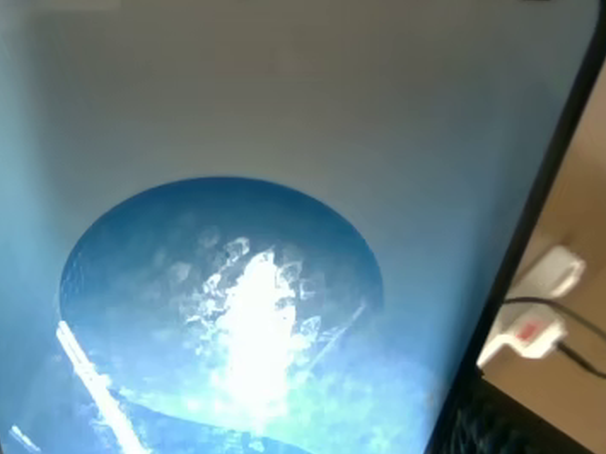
The spot at pixel (41, 173): less than 150 millimeters from camera? True or false?
Answer: true
So how far away from us is the spot at pixel (142, 367) in this picture?
Answer: about 82 millimeters
Say the depth of the spot at pixel (494, 84).
Answer: about 66 millimeters
